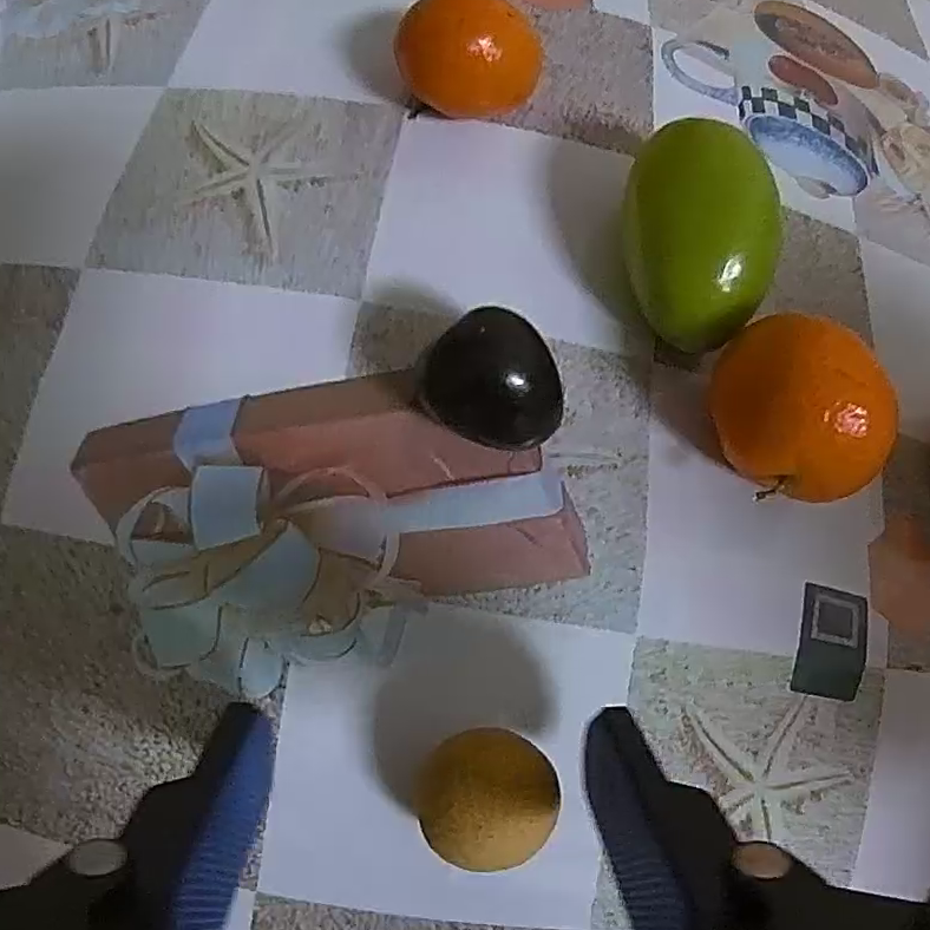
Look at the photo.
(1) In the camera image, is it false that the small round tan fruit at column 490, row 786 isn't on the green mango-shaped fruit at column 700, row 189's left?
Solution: Yes
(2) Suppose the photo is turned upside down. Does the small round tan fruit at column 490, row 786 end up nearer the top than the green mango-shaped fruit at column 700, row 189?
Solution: Yes
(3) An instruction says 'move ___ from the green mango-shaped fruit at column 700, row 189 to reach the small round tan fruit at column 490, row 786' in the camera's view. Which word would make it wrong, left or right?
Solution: Right
